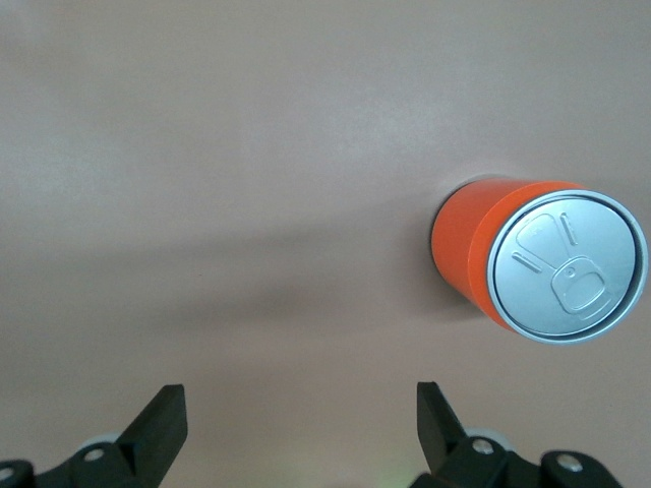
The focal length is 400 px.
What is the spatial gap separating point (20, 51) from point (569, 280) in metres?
0.776

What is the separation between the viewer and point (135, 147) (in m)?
0.585

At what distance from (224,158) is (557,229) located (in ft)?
1.467

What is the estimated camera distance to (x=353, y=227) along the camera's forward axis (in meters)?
0.604

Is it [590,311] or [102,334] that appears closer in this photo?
[590,311]

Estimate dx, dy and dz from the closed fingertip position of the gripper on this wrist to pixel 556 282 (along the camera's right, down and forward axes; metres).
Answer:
(0.249, -0.022, 0.242)

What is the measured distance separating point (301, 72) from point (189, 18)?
0.174m

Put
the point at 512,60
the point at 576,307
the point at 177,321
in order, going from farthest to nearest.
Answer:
the point at 177,321
the point at 512,60
the point at 576,307

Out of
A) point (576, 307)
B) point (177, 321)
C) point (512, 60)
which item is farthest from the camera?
point (177, 321)

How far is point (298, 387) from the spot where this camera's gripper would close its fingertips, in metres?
0.522

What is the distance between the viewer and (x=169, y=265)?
618 mm

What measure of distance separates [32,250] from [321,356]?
0.490 m

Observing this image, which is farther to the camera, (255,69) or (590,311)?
(255,69)

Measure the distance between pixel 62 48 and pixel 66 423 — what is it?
60.4cm

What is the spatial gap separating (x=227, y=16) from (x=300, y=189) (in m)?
0.263

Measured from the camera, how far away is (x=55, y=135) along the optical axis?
583mm

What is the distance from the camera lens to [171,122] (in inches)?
22.77

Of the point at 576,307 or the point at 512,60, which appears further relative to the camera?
the point at 512,60

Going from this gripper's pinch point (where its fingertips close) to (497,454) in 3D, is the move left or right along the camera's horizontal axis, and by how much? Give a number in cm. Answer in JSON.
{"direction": "right", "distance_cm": 5.6}

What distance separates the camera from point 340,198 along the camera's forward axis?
59.6 centimetres

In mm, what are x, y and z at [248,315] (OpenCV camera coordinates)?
(-127, 112, 632)

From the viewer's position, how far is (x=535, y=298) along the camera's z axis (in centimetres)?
41.0

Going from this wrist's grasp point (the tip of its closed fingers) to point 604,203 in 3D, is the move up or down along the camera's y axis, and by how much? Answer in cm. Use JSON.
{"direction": "up", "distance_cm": 10.2}

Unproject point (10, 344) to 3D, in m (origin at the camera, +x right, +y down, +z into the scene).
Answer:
(-0.523, 0.163, 0.643)

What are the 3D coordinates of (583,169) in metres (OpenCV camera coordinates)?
(0.382, -0.114, 0.583)

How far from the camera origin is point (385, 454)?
0.675 m

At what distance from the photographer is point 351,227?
60.4 cm
